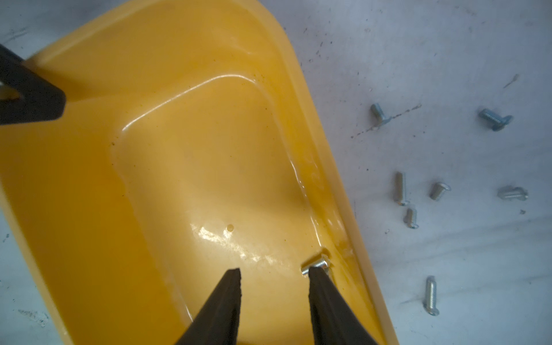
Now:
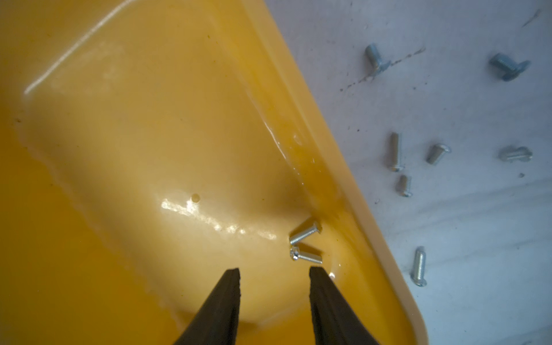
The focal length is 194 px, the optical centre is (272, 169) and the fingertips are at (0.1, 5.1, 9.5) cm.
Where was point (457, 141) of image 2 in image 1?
[457, 180]
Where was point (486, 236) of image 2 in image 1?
[495, 269]
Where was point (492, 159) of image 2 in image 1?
[492, 197]
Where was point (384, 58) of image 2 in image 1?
[386, 114]
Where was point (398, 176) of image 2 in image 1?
[405, 209]
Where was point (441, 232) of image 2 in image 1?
[449, 263]
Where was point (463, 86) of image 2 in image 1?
[457, 134]
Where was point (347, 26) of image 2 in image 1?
[355, 90]
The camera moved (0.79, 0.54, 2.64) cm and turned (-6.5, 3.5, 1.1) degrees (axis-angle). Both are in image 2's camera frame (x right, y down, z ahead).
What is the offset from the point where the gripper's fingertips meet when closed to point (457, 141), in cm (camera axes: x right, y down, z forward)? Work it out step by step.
Match in image 1: (457, 180)
Lens distortion: small
Without the rotation = (457, 180) rotated by (6.5, -3.5, -1.1) degrees = (436, 155)
Parallax in x = 436 - 457 = -21 px
Pixels from centre = 436 - 272 = 164 px
Depth = (focal length * move right - pixels from centre * move ahead) / parallax = (194 * 0.79 - 164 * 2.64) / (-21) = (153.26 - 432.96) / (-21) = -279.7 / (-21) = 13.3 cm
Right of the camera ≈ 12.8 cm
Down from the camera ≈ -1.8 cm
Offset = (right, down, depth) - fingertips = (12.8, -1.8, 13.3) - (0.1, 5.1, 9.5) = (12.7, -6.9, 3.8) cm
Between the fingers? no
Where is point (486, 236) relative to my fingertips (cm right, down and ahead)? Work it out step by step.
Match in image 1: (495, 269)
Lens distortion: small
Without the rotation = (495, 269) rotated by (6.5, -3.5, -1.1) degrees = (462, 234)
Parallax in x = 462 - 486 = -24 px
Pixels from centre = 462 - 272 = 190 px
Depth = (focal length * move right - pixels from centre * move ahead) / parallax = (194 * 0.79 - 190 * 2.64) / (-24) = (153.26 - 501.6) / (-24) = -348.34 / (-24) = 14.5 cm
Right of the camera ≈ 16.1 cm
Down from the camera ≈ 4.7 cm
Offset = (right, down, depth) - fingertips = (16.1, 4.7, 14.5) - (0.1, 5.1, 9.5) = (16.0, -0.4, 5.0) cm
Between the fingers? no
